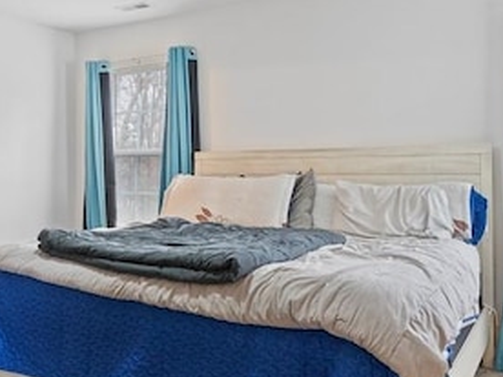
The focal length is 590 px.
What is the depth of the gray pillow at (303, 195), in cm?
354.5
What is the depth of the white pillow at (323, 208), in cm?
345.9
